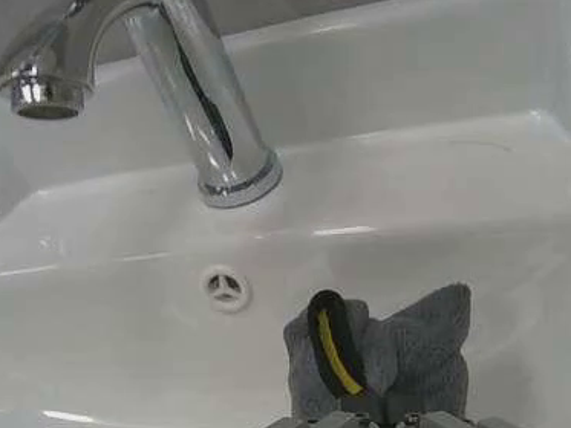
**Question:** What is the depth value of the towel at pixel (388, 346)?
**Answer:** About 210 millimeters.

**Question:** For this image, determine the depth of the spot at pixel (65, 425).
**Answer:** About 371 millimeters.

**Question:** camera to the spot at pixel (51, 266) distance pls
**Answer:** About 372 millimeters.

